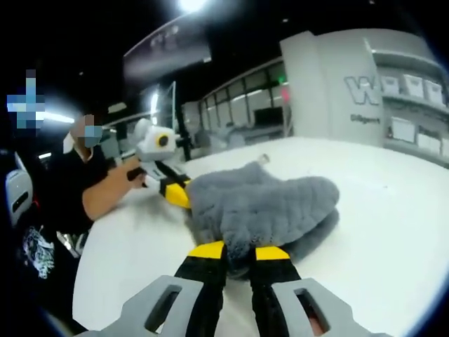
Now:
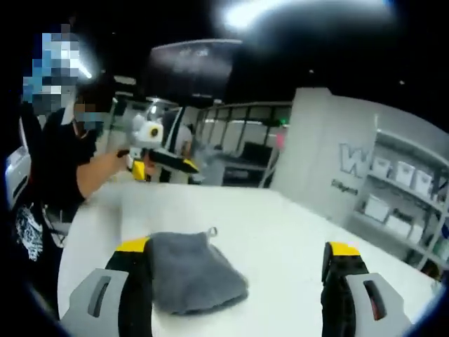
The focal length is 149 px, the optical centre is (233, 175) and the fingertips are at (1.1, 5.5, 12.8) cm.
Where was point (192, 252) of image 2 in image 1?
[251, 184]
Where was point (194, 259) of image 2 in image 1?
[257, 185]
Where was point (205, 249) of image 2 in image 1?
[266, 176]
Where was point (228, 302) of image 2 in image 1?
[322, 230]
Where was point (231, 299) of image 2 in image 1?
[324, 220]
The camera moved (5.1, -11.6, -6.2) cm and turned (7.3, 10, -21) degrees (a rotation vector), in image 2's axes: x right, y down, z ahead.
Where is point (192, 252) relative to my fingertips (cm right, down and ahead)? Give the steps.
Match in image 1: (251, 184)
Lens distortion: too large to triangulate
Estimated depth ≈ 26.5 cm
Right of the camera ≈ -8.3 cm
Down from the camera ≈ 15.6 cm
Offset = (right, down, depth) - fingertips = (-8.3, 15.6, 26.5) - (1.1, 5.5, 12.8) = (-9.4, 10.1, 13.7) cm
Between the fingers? no
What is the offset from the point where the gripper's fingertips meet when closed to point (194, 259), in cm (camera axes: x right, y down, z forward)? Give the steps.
Match in image 1: (257, 185)
Lens distortion: too large to triangulate
Estimated depth ≈ 25.0 cm
Right of the camera ≈ -7.6 cm
Down from the camera ≈ 16.3 cm
Offset = (right, down, depth) - fingertips = (-7.6, 16.3, 25.0) - (1.1, 5.5, 12.8) = (-8.7, 10.8, 12.2) cm
Between the fingers? no
